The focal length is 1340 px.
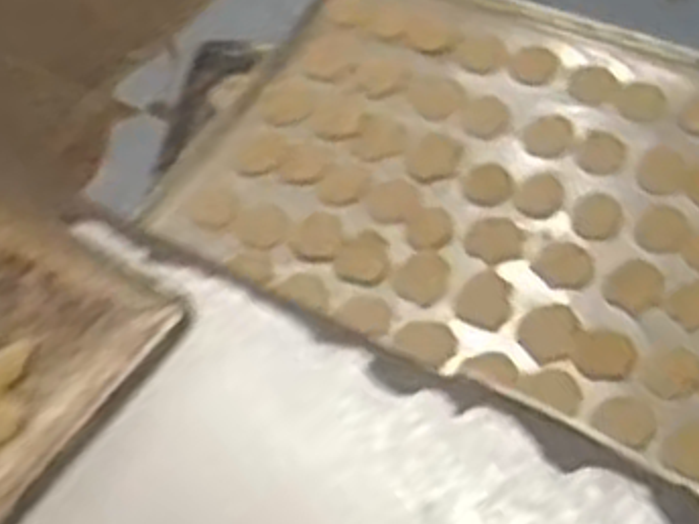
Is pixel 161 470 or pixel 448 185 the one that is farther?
pixel 448 185

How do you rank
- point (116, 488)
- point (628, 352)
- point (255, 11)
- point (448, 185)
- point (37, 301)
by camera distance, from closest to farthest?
point (116, 488), point (37, 301), point (628, 352), point (448, 185), point (255, 11)

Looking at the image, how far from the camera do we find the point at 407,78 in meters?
0.81

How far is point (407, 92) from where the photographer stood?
2.633ft

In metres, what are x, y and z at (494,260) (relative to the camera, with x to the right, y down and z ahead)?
(0.080, -0.001, 0.739)

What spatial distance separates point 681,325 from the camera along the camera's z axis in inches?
27.30

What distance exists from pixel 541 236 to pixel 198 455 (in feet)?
1.06

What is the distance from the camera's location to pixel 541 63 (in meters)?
0.81

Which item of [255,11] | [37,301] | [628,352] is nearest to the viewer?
[37,301]

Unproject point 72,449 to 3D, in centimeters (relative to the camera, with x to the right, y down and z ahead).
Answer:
(-9.8, 6.6, 49.1)

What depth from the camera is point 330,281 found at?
73.8cm

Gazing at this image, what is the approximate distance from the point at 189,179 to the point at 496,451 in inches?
14.83

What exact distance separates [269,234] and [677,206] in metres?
0.23

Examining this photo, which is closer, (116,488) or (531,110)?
(116,488)

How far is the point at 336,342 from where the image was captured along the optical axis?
1.643ft

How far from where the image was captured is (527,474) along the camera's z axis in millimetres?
453

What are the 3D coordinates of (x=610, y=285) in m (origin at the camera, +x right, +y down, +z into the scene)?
(0.141, 0.013, 0.715)

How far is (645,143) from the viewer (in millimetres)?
764

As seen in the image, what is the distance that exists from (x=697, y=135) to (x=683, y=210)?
0.169 feet

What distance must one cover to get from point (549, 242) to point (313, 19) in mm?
230

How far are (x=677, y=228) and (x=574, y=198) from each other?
62 mm

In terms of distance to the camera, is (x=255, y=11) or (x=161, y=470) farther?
(x=255, y=11)

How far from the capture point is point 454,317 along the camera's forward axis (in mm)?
726
